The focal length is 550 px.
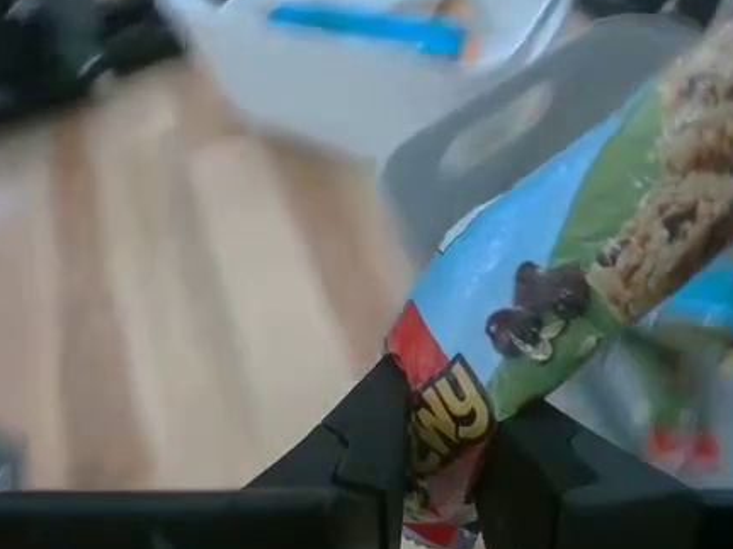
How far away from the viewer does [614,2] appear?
32.4cm

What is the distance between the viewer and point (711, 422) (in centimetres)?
20.6

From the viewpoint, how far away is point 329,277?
278 mm

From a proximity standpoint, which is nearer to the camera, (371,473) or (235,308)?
(371,473)

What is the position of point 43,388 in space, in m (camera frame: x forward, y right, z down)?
(0.267, -0.156, 0.055)

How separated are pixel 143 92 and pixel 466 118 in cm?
26.1

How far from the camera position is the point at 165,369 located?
0.861ft

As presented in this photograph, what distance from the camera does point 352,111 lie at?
0.28 metres

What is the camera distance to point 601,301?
78mm

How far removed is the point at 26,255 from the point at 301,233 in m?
0.16

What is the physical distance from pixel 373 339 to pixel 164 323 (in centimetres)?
10.7

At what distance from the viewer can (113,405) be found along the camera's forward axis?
0.26 m

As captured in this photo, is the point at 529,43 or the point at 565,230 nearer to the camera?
the point at 565,230

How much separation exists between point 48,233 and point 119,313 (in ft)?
0.28

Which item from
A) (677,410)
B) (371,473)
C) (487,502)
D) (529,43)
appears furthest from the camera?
(529,43)

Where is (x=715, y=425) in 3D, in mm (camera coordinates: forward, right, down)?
(206, 133, 58)

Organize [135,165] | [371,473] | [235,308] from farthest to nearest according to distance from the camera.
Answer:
[135,165] > [235,308] > [371,473]

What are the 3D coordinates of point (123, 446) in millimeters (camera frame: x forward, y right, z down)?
(244, -108, 76)

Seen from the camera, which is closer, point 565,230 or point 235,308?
point 565,230

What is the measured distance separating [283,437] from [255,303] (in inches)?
2.79

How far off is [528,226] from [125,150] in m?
0.33

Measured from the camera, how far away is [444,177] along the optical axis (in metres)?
0.23

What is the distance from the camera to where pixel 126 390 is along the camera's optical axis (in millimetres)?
260
